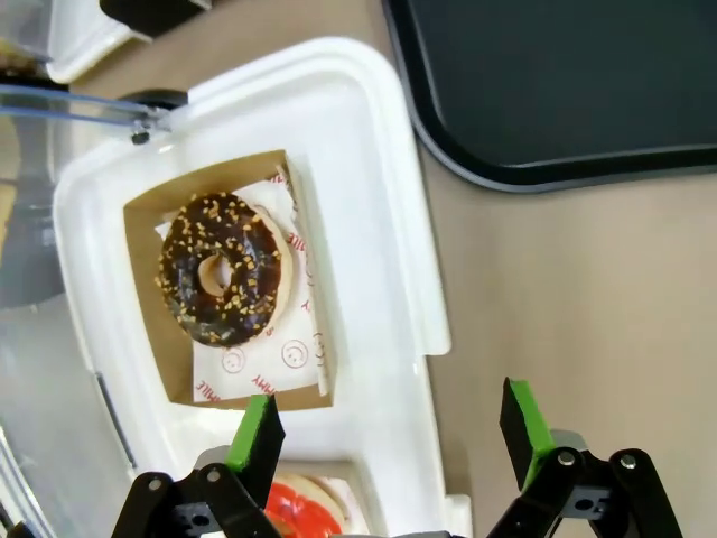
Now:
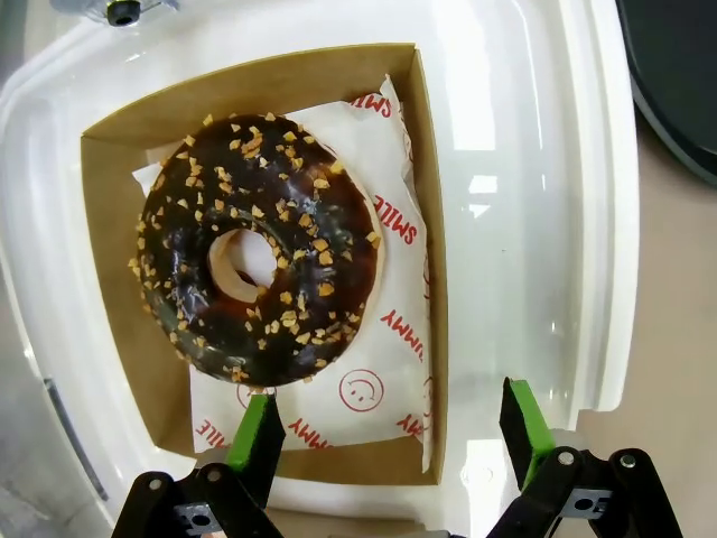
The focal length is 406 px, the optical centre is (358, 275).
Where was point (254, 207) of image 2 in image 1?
[216, 242]
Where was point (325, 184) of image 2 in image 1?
[249, 227]
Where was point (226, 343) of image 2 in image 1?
[206, 318]
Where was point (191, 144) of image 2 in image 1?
[184, 211]
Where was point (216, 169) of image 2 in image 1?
[197, 224]
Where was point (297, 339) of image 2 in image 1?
[240, 311]
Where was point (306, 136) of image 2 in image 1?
[241, 203]
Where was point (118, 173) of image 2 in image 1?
[146, 228]
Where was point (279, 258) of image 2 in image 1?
[230, 268]
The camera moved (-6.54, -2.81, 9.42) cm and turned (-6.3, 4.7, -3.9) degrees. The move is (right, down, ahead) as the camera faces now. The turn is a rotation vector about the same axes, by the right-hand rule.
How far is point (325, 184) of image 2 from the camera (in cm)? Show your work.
In image 1: (249, 227)
Lens distortion: small
Without the rotation = (249, 227) rotated by (6.3, -4.7, 3.9) degrees = (215, 170)
Parallax in x = 215 - 325 = -110 px
Pixels from centre = 215 - 358 = -143 px
Depth = (focal length * move right - pixels from centre * move ahead) / parallax = (406 * (-6.54) - (-143) * 9.42) / (-110) = (-2655.24 - (-1347.06)) / (-110) = -1308.18 / (-110) = 11.9 cm
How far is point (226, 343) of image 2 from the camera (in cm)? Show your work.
In image 1: (206, 318)
Lens distortion: too large to triangulate
Depth: about 12.7 cm
